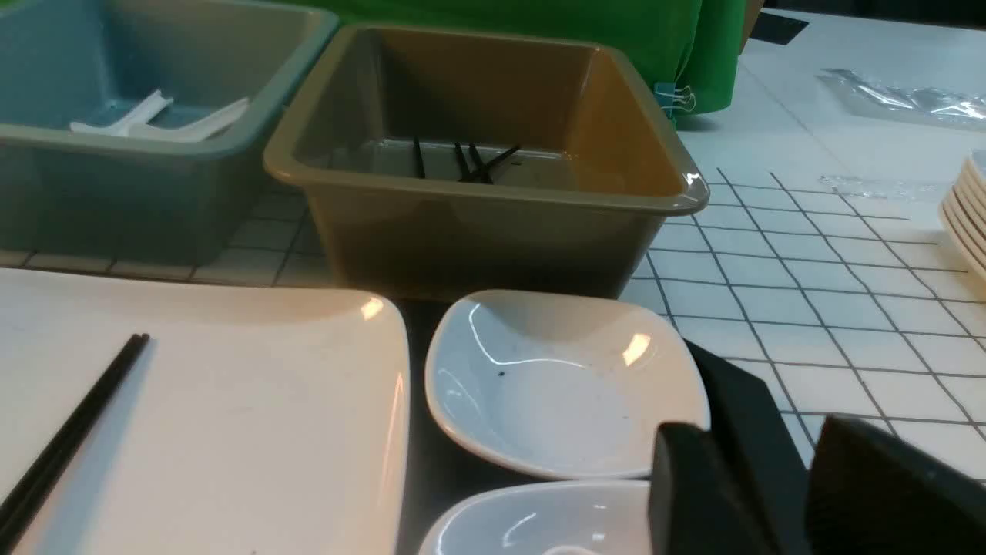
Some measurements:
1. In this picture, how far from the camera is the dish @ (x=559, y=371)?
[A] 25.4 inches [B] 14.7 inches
[B] 14.7 inches
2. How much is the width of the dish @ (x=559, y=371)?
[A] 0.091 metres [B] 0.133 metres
[B] 0.133 metres
